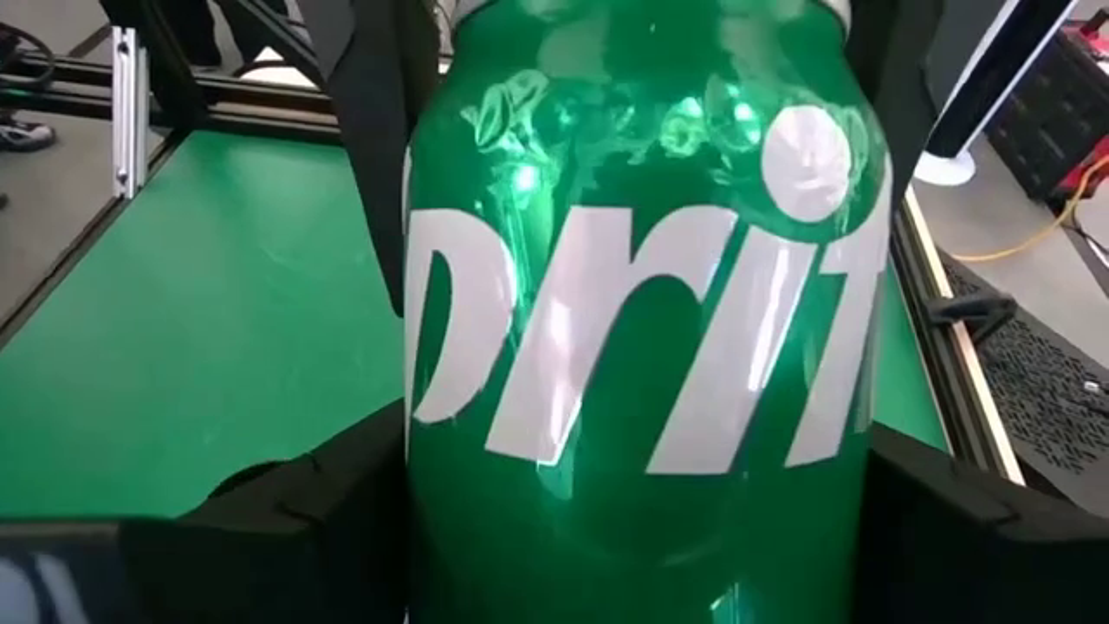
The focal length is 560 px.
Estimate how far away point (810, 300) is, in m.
0.063
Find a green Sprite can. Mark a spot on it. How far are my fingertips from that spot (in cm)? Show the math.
Where the fingertips would meet: at (618, 411), depth ~ 10.9 cm
Green Sprite can: at (648, 201), depth ~ 5.9 cm
Ahead = object depth - fingertip depth = 5.9 - 10.9 = -5.0 cm
Right of the fingertips ~ -0.2 cm
Down from the fingertips ~ -3.1 cm
Distance = sqrt(ahead**2 + right**2 + down**2) = sqrt((-5.0)**2 + (-0.2)**2 + (-3.1)**2) = 5.9 cm
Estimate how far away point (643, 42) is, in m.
0.060
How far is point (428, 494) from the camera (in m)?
0.072
